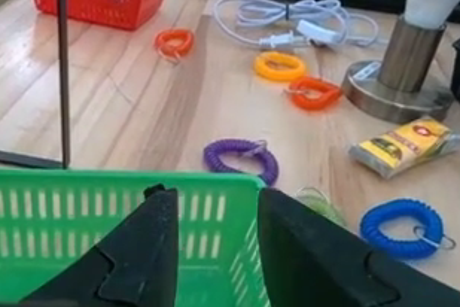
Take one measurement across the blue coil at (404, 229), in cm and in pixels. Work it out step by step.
Physical size ≈ 5.3 cm
Opposite edges: (361, 229), (442, 229)
Apparent size = 442 - 361 = 81 px
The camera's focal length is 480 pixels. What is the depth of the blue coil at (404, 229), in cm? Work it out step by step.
Distance from the camera = focal length · physical size / apparent size = 480 · 5.3 / 81 = 31.4 cm
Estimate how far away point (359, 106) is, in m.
0.44
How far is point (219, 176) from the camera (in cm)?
24.9
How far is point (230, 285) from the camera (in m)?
0.26
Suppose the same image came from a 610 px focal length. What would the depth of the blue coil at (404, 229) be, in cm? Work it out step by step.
Distance from the camera = focal length · physical size / apparent size = 610 · 5.3 / 81 = 39.9 cm
